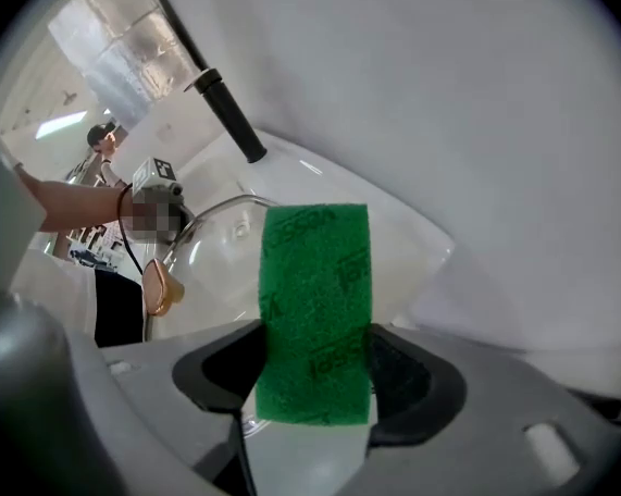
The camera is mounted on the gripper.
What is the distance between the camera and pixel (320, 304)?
Pixel (320, 304) sits about 89 mm away.

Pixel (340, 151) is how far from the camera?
Pixel (340, 151) sits about 175 mm away.

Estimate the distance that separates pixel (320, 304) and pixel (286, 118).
They're about 282 mm apart.

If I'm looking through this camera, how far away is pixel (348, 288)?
Roughly 88 mm.

